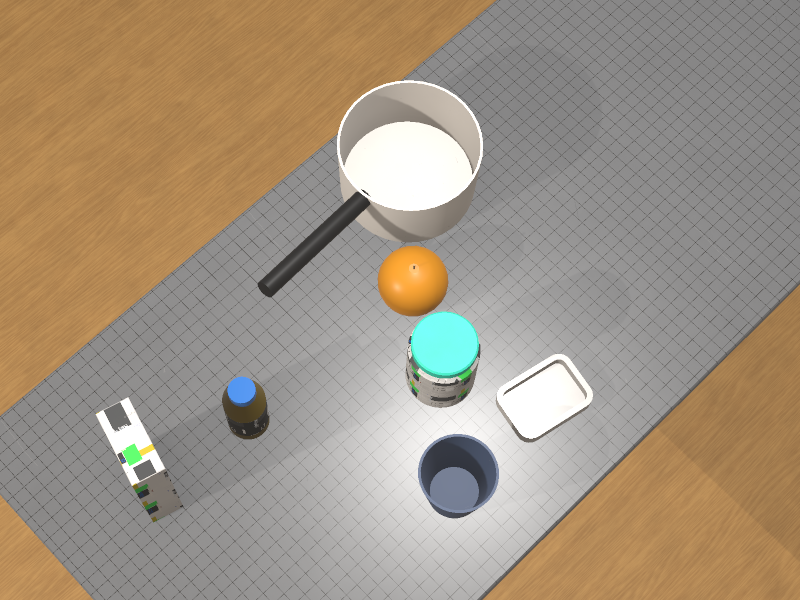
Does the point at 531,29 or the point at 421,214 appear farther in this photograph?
the point at 531,29

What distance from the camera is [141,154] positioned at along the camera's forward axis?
261.7 centimetres

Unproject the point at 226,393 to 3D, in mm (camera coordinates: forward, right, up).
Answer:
(1597, -189, -102)

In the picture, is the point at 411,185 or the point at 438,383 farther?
the point at 411,185

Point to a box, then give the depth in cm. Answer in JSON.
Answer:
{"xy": [139, 459], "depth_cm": 148.8}

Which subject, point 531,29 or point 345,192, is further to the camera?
point 531,29

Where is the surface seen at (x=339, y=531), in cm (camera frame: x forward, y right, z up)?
(163.1, -6.7, -25.7)

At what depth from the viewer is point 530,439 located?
166.1cm

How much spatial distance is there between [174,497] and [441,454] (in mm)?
295

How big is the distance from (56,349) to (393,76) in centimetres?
78.1

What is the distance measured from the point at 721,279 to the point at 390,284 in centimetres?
40.3

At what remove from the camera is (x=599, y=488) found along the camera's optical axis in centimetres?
241.2

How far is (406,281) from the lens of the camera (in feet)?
5.46

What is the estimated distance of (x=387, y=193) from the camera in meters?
1.78

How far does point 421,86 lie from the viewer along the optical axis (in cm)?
174.0

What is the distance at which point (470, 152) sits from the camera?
1.78 m

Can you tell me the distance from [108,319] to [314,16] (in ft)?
2.28

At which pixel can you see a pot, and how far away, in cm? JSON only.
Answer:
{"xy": [397, 168], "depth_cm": 179.3}

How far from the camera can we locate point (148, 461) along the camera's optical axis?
148.7cm
